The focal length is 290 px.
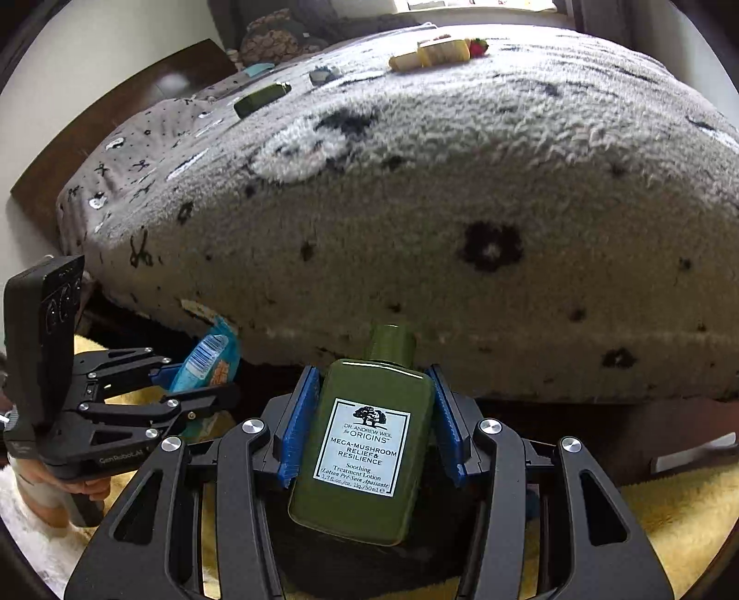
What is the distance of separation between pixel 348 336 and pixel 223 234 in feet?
0.396

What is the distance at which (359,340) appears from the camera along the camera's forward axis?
0.212m

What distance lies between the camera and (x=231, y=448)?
66 mm

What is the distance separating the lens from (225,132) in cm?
31.3

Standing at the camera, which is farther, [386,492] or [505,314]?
[505,314]

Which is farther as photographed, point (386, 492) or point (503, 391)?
point (503, 391)

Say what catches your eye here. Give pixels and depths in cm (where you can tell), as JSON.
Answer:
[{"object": "yellow bottle", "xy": [441, 52]}, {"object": "crumpled blue-white scrap", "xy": [323, 74], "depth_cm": 27.8}, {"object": "green lotion bottle", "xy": [365, 443], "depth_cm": 8.5}, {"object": "grey fleece blanket", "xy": [462, 184], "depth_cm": 11.5}]

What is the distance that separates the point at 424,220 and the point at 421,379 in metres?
0.072

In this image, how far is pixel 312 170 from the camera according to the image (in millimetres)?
146

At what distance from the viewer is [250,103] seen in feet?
1.042

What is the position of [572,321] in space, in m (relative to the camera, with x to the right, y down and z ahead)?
(0.110, 0.010, 0.125)

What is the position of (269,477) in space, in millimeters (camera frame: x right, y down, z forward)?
(-27, 48, 64)

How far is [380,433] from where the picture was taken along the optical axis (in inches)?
3.44

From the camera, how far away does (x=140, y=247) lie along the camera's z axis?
0.838 feet

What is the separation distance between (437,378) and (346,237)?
0.277 ft

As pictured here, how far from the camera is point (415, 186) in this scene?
0.124 metres

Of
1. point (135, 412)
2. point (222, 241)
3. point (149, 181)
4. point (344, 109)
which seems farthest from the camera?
point (149, 181)

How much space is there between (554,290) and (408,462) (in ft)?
0.339
